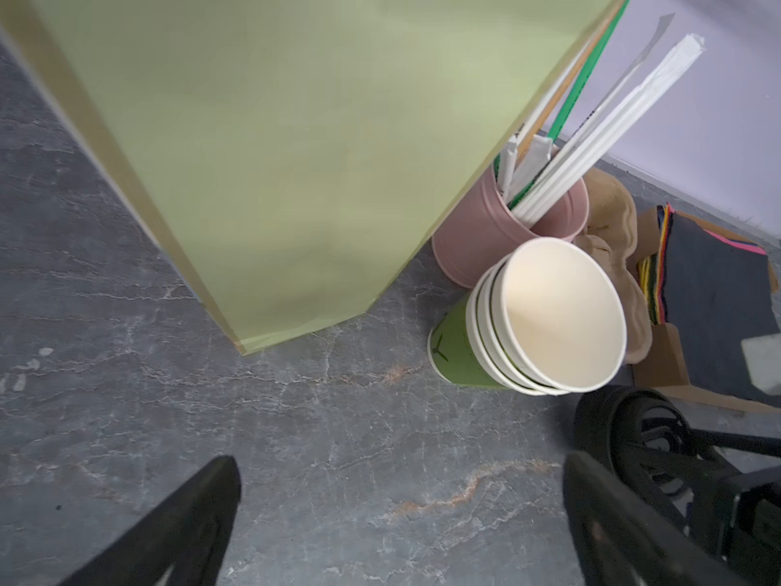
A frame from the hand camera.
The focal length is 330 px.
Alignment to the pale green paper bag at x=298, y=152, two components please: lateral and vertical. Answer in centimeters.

2.2 to the left and 7.9 up

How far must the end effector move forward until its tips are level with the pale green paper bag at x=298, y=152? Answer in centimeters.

2.5

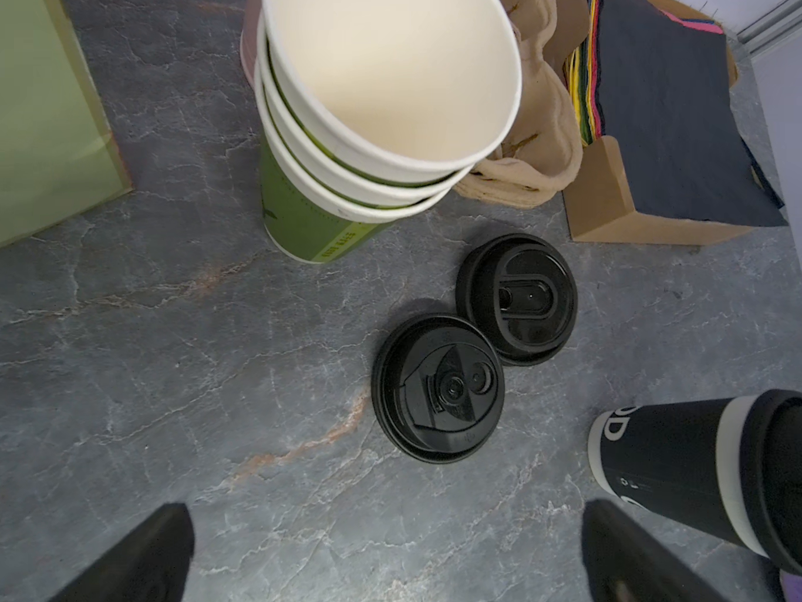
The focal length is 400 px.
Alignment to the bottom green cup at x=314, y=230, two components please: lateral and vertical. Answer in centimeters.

2.7 to the left and 3.3 up

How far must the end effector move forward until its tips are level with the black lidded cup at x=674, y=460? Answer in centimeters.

11.5

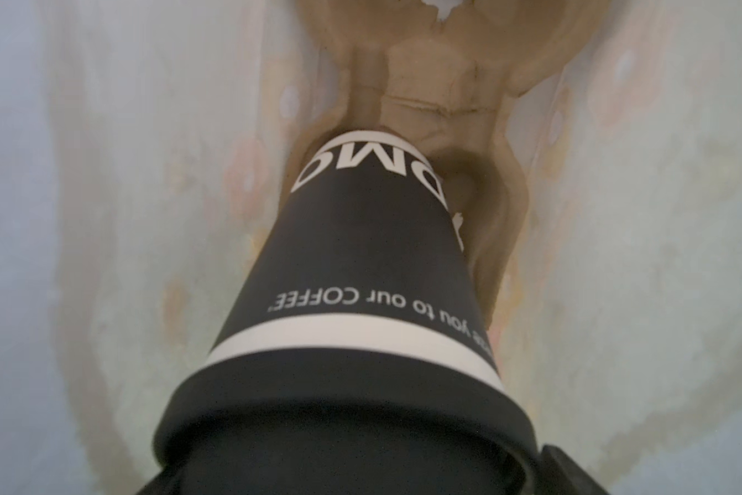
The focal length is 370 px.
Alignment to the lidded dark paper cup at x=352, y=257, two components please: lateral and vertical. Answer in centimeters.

0.4 to the left and 4.4 up

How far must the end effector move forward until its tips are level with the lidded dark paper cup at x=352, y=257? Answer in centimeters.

2.4

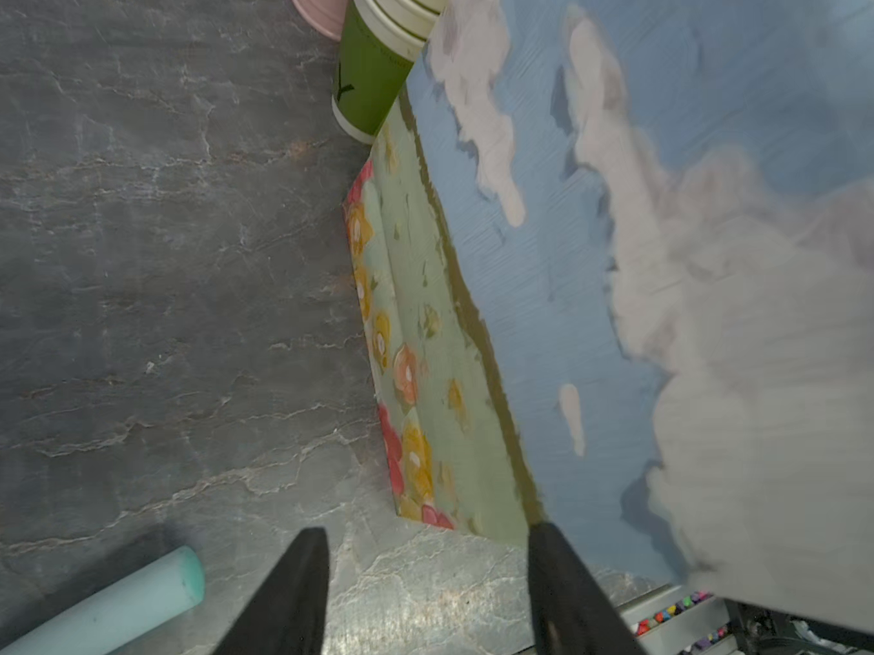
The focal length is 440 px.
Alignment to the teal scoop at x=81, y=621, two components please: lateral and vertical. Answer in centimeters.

14.6 to the left and 11.2 down

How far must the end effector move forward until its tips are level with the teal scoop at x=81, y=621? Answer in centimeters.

5.2

